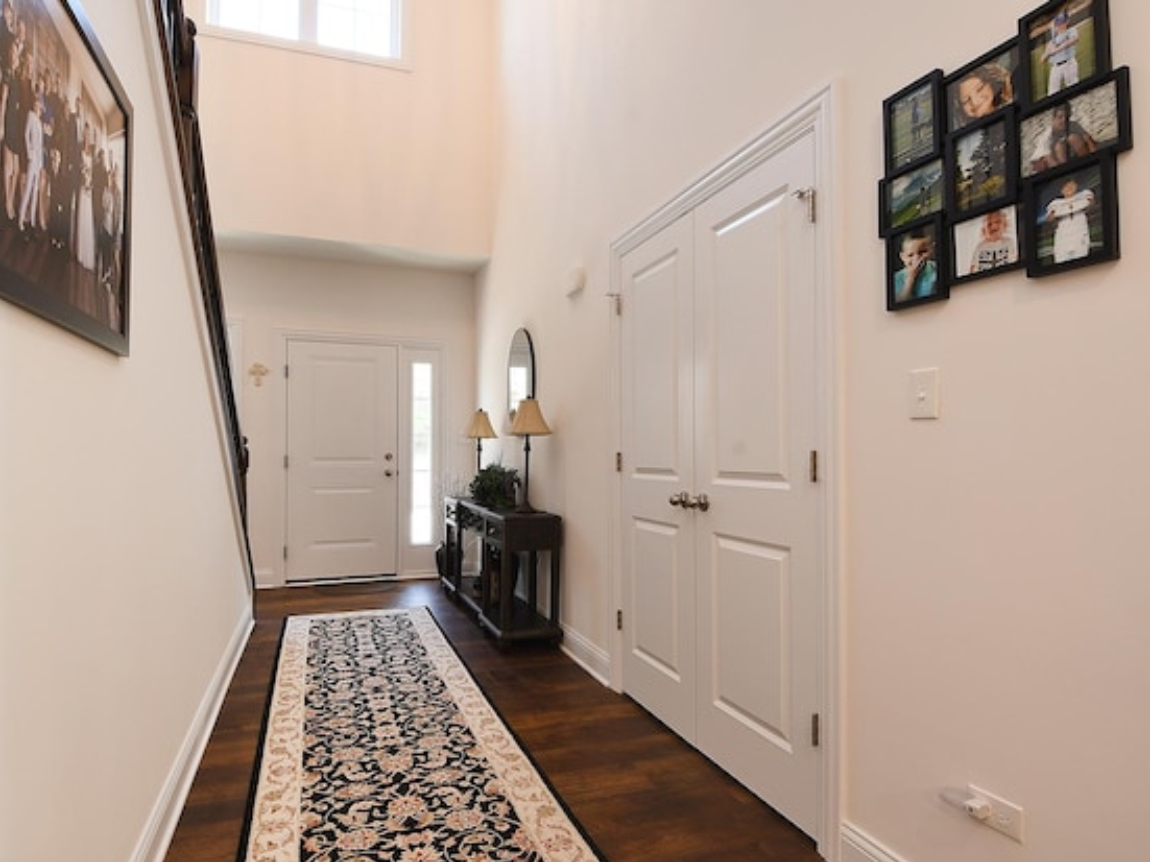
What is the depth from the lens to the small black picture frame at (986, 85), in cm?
140.2
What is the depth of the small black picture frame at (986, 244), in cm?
139.8
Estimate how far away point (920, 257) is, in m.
1.541
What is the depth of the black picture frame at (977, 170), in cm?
140.6
